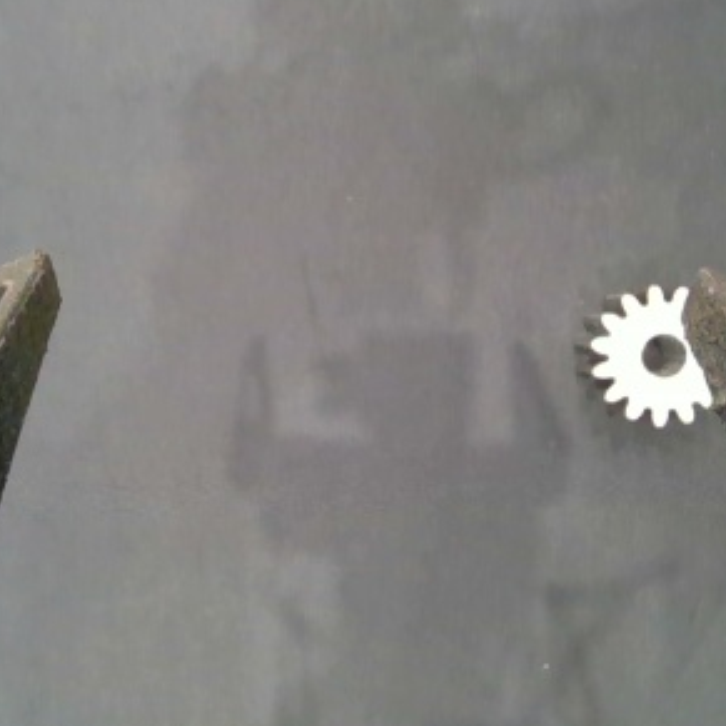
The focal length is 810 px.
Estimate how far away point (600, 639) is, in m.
0.32
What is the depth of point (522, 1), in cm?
32.6
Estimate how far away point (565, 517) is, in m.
0.32
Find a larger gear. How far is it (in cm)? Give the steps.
Pixel: (644, 365)
Endpoints: (631, 294), (660, 426)
Span in the image = √((660 − 631)² + (426 − 294)²) = 135 px
True span ≈ 5.0 cm
Distance from the camera = focal length × true span / span in the image = 810 × 5.0 / 135 = 30.0 cm
